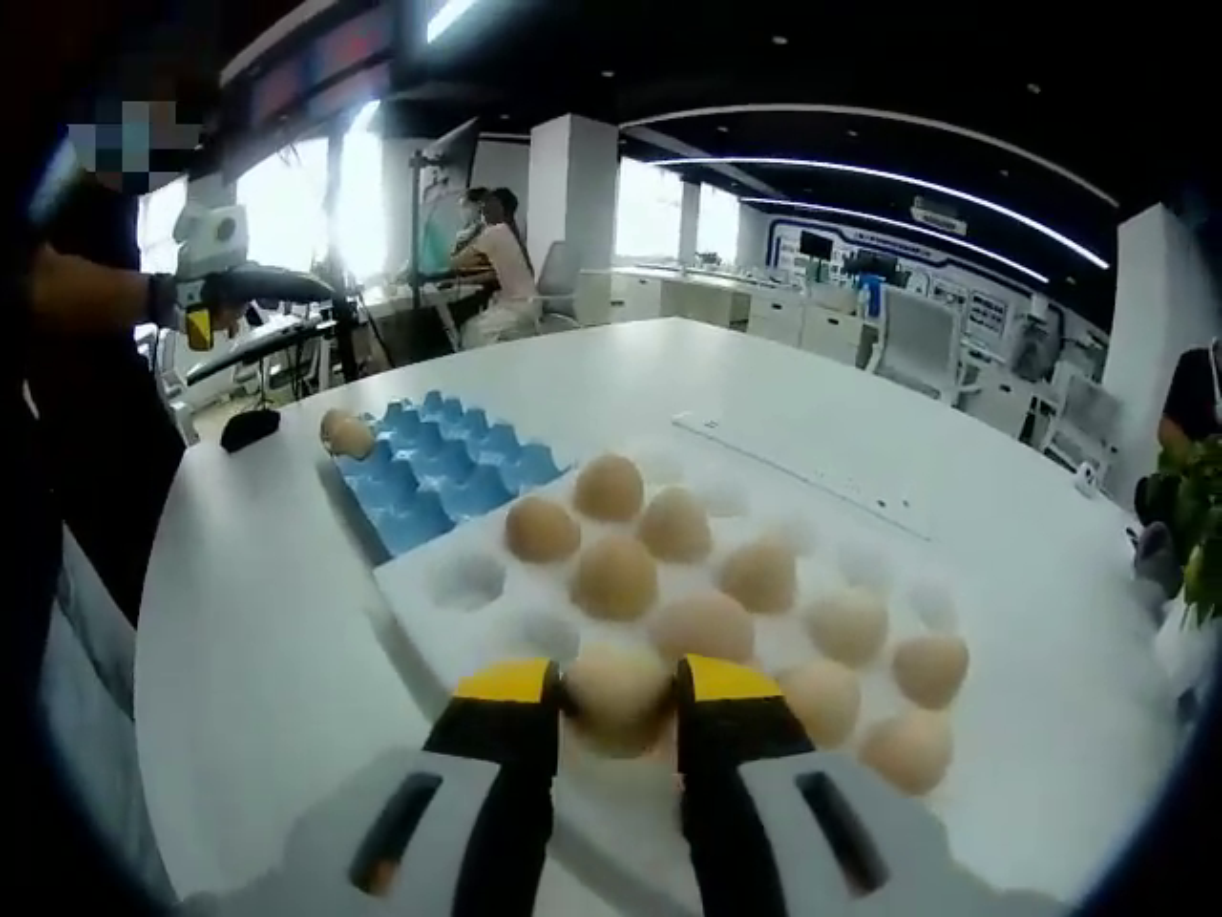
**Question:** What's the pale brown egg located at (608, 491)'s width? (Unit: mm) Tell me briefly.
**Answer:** Around 40 millimetres across.

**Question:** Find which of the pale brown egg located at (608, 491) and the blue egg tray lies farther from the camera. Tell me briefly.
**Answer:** Probably the blue egg tray.

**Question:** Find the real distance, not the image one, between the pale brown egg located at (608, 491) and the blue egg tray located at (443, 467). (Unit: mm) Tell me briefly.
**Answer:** ~137 millimetres

